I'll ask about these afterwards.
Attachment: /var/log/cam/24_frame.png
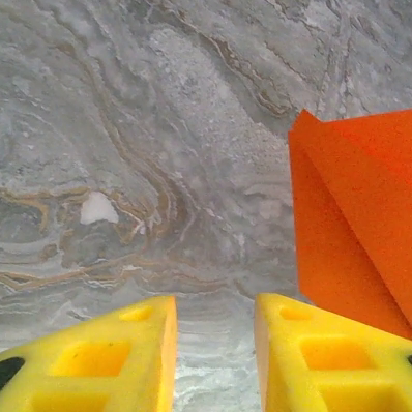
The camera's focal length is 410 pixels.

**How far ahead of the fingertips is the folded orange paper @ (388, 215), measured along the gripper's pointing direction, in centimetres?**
11.2

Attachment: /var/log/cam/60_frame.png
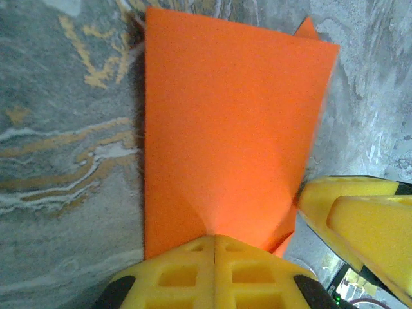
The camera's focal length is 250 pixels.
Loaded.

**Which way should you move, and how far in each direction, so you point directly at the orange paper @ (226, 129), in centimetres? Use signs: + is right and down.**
(0.4, -4.5)

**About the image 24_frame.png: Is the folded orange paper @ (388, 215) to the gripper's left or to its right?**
right

